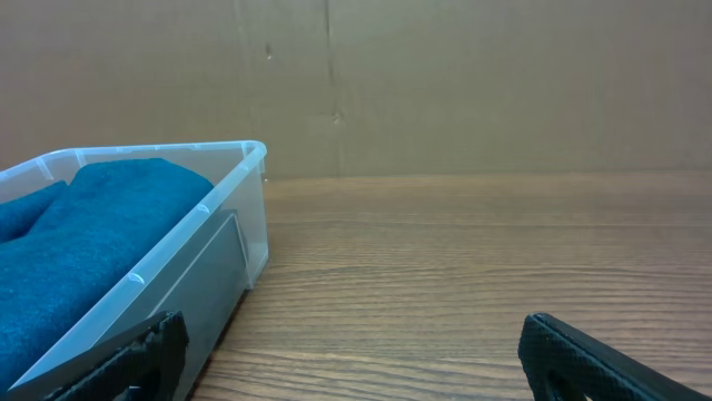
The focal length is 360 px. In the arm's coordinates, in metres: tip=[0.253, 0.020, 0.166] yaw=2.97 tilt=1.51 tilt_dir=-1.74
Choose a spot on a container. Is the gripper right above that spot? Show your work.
Container: pixel (191, 276)
Where the gripper would land: below the picture
Gap right in the picture: about -0.127 m
Gap up in the picture: about 0.142 m
Picture right, in the arm's axes = (cos(yaw), sin(yaw)) = (cos(2.97), sin(2.97)) = (-0.985, 0.171)
Picture up, in the arm's axes = (-sin(yaw), cos(yaw)) = (-0.171, -0.985)
Move = gap right * picture right + gap up * picture up = -0.127 * (-0.985, 0.171) + 0.142 * (-0.171, -0.985) = (0.101, -0.162) m
New position = tip + move = (0.253, 0.020) + (0.101, -0.162) = (0.354, -0.142) m
Length of the move = sqrt(0.101^2 + (-0.162)^2) = 0.191 m
Lined up (within 0.02 m)? 0.191 >= 0.02, so no
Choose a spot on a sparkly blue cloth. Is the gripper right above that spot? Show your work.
Sparkly blue cloth: pixel (127, 198)
Where the gripper would land: below the picture
Gap right in the picture: about -0.199 m
Gap up in the picture: about 0.204 m
Picture right, in the arm's axes = (cos(yaw), sin(yaw)) = (cos(2.97), sin(2.97)) = (-0.985, 0.171)
Picture up, in the arm's axes = (-sin(yaw), cos(yaw)) = (-0.171, -0.985)
Move = gap right * picture right + gap up * picture up = -0.199 * (-0.985, 0.171) + 0.204 * (-0.171, -0.985) = (0.161, -0.235) m
New position = tip + move = (0.253, 0.020) + (0.161, -0.235) = (0.414, -0.215) m
Length of the move = sqrt(0.161^2 + (-0.235)^2) = 0.285 m
Lined up (within 0.02 m)? 0.285 >= 0.02, so no
